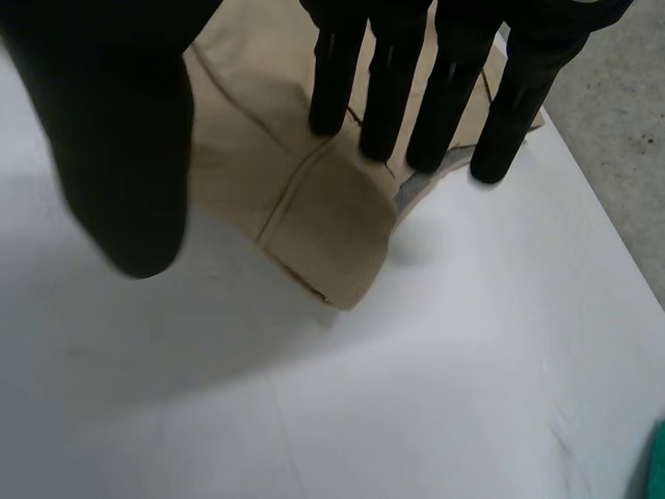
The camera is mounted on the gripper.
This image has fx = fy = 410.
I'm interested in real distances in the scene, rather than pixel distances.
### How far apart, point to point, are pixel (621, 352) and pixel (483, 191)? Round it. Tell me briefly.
I'd say 18 cm.

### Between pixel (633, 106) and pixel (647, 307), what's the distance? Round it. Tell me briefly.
Around 24 cm, point to point.

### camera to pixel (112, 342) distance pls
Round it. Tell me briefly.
That's 11 cm.

